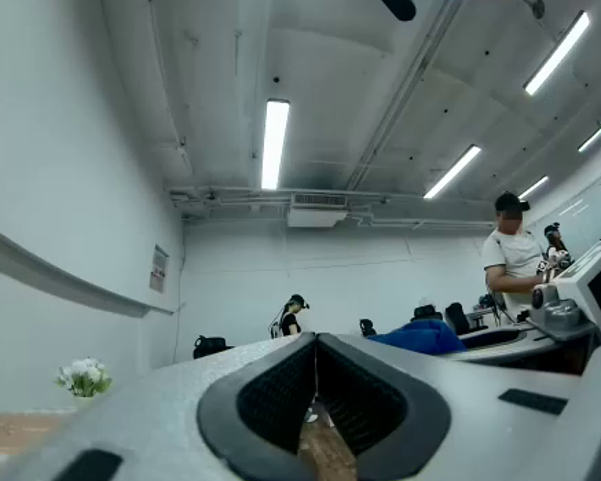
[request] At what distance from the camera does the spot at pixel column 450, row 198 appear?
[reply] roughly 3.75 meters
[request] Which is further into the scene, the spot at pixel column 300, row 204 or the spot at pixel column 387, row 230?
[reply] the spot at pixel column 387, row 230
[request] Between the spot at pixel column 266, row 285 and the spot at pixel column 337, row 238, what's the distance?
[reply] roughly 1.41 meters
[request] Tell me if the spot at pixel column 266, row 285 is nearer to the camera than 2.2 meters. Yes or no?
[reply] no
